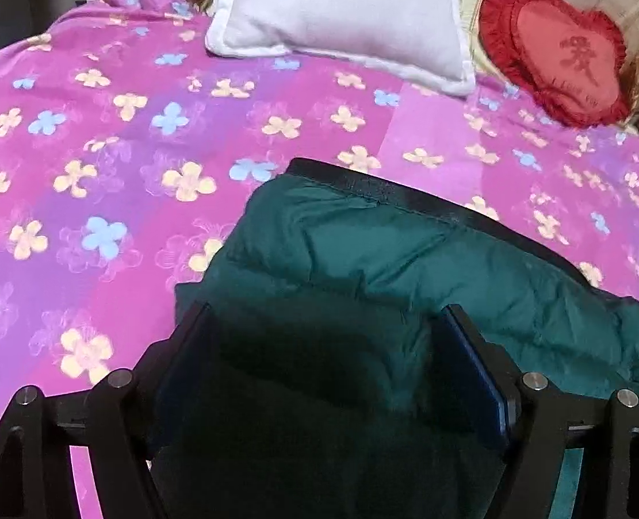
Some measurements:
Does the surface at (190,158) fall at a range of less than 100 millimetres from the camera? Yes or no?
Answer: no
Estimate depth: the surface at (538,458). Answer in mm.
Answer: roughly 50 millimetres
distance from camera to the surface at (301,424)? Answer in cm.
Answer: roughly 10.4 centimetres
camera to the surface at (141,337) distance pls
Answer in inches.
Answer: roughly 7.9 inches
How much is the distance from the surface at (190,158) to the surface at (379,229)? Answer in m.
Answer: roughly 0.220 metres
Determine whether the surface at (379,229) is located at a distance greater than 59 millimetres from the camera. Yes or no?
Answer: yes
